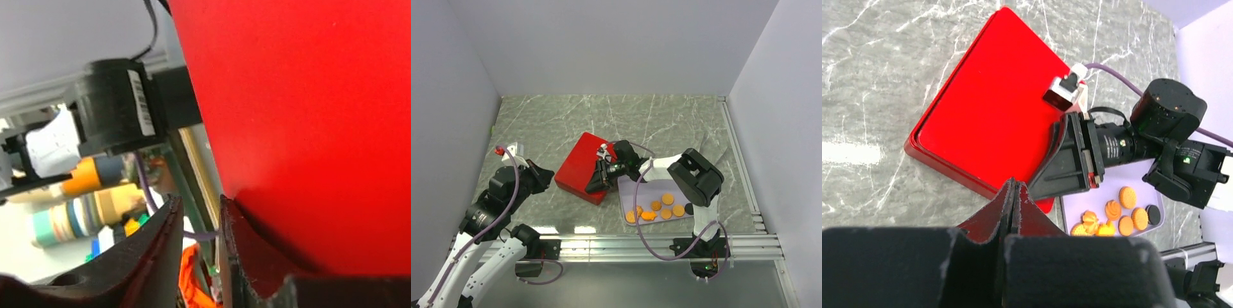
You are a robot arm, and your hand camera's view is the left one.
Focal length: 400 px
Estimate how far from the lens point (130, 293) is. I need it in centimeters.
7.6cm.
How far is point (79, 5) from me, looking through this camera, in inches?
24.2in.
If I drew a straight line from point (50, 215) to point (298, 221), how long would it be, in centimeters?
258.4cm.
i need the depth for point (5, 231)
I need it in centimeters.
241.2cm.
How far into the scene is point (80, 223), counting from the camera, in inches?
97.0in.
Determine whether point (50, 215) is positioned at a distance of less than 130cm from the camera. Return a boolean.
False
